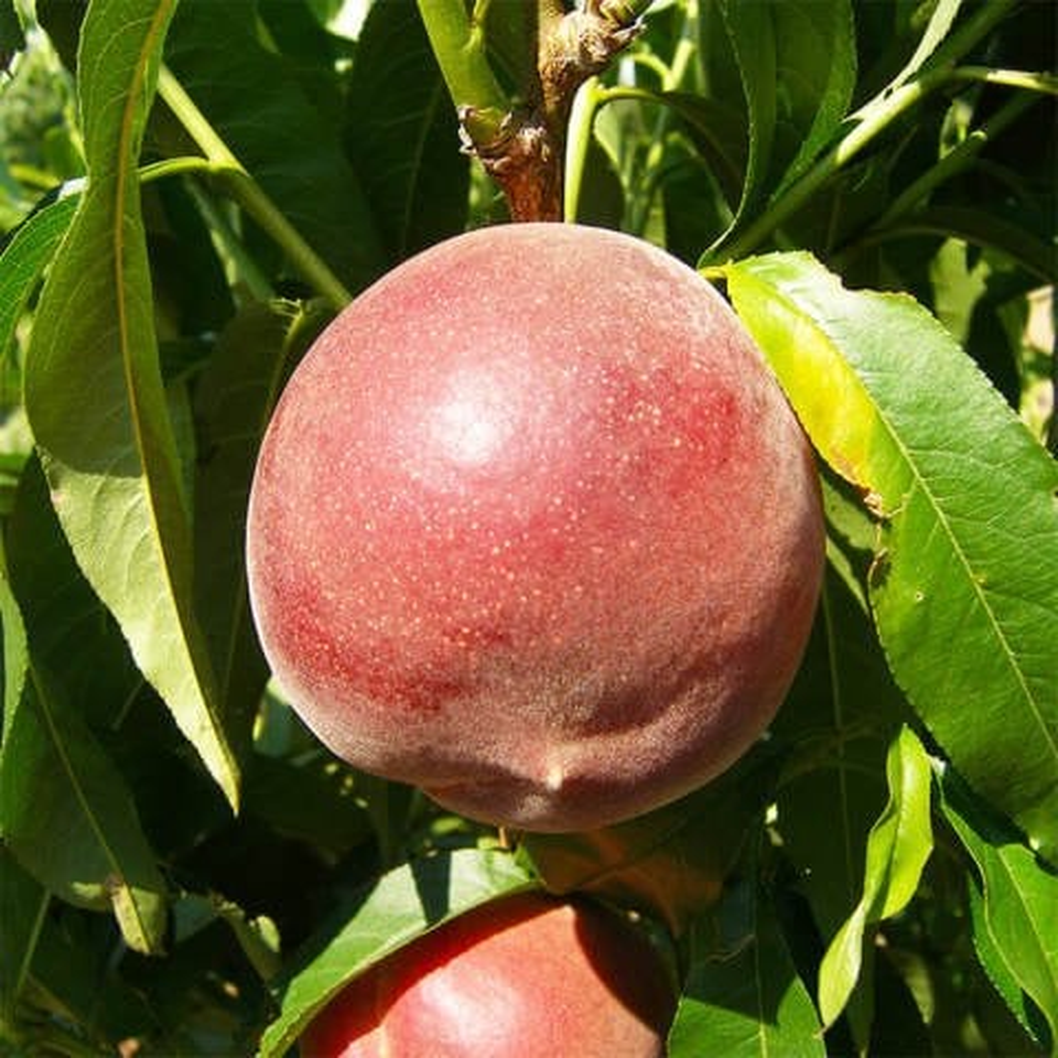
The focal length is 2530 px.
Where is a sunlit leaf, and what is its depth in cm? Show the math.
Location: (882, 869)
Edges: (829, 1023), (924, 750)
Apparent size = sqrt((924 - 829)^2 + (1023 - 750)^2) = 289 px
True size ≈ 3.8 cm
Distance = focal length * true size / apparent size = 2530 * 3.8 / 289 = 33.3 cm
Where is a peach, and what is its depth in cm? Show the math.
Location: (534, 527)
Edges: (512, 228), (560, 827)
Apparent size = sqrt((560 - 512)^2 + (827 - 228)^2) = 601 px
True size ≈ 7.5 cm
Distance = focal length * true size / apparent size = 2530 * 7.5 / 601 = 31.6 cm
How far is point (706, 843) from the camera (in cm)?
38.4
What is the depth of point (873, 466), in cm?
32.4
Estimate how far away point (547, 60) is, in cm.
34.5
